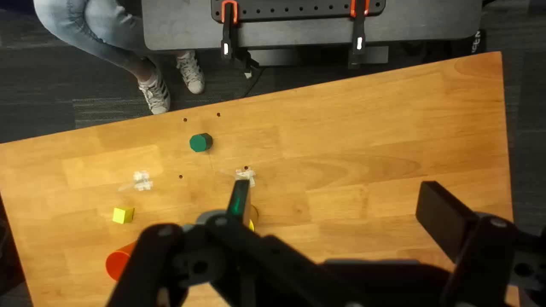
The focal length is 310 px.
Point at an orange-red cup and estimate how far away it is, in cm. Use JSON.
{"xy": [118, 258], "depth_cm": 69.8}
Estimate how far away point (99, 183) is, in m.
0.77
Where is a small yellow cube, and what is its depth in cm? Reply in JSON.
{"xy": [122, 218], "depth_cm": 73.9}
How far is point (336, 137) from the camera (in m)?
0.65
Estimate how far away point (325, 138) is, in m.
0.66
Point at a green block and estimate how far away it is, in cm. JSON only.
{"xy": [201, 140], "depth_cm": 66.2}
